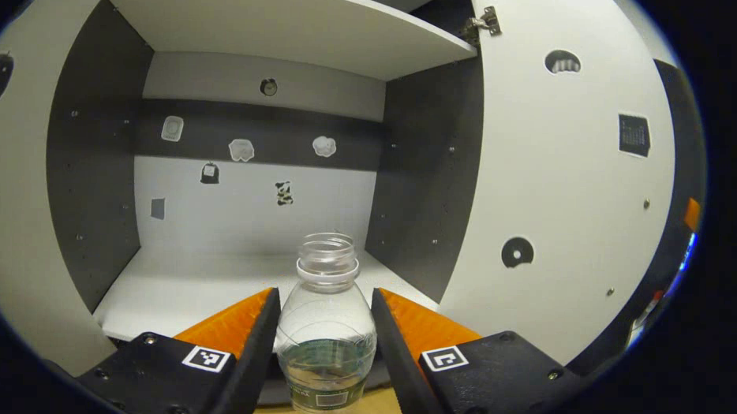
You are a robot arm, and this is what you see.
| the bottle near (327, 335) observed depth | 11.5 cm |
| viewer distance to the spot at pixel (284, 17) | 21.5 cm |
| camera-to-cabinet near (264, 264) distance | 42.8 cm |
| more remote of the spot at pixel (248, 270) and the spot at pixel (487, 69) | the spot at pixel (248, 270) |
